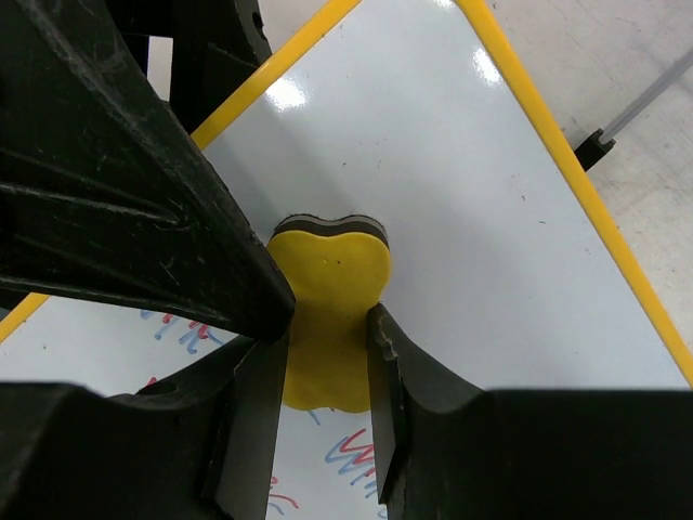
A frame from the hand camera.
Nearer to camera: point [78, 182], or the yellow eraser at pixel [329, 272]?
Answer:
That's point [78, 182].
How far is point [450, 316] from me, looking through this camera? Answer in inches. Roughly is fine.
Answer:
It's about 6 inches away.
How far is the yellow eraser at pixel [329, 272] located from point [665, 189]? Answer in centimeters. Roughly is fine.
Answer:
It comes to 23 centimeters.
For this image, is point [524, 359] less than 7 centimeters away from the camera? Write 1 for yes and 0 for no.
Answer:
0
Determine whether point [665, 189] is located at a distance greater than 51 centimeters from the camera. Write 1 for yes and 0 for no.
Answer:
0
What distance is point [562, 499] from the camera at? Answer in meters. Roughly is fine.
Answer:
It's 0.03 meters away.
